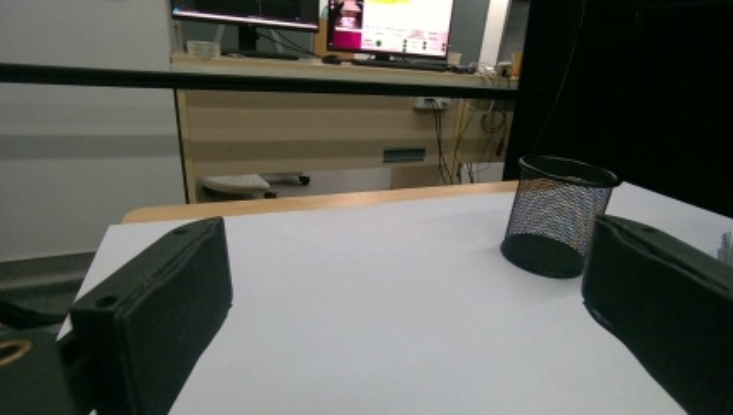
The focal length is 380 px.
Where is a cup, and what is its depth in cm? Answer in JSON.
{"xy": [566, 185], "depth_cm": 32.6}
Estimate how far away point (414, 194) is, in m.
0.59
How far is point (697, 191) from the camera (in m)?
1.02
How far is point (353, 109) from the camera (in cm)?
150.0
